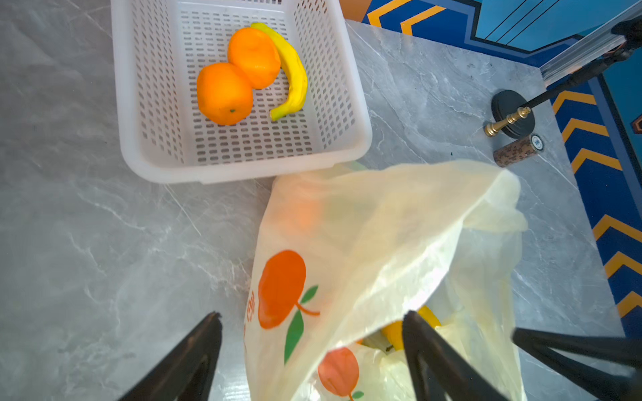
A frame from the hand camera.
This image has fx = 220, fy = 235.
1. Please work out how wide the orange at (x=224, y=89) is.
about 0.068 m
2. Compute the depth of the banana in camera coordinates.
about 0.359 m
3. Compute the depth of the orange at (x=224, y=89) in camera coordinates.
about 0.282 m
